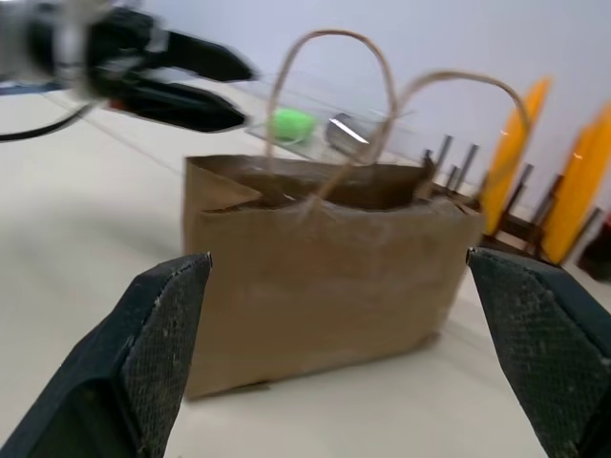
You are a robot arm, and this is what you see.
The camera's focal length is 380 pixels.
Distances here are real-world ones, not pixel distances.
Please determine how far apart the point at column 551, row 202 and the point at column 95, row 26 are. ~44.9 cm
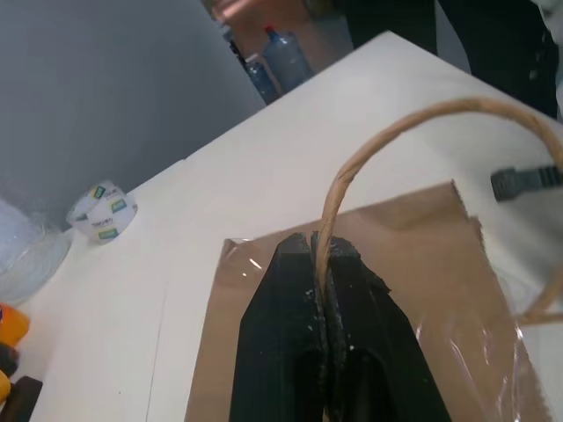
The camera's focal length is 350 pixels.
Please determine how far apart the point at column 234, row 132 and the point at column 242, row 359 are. ~52.8 cm
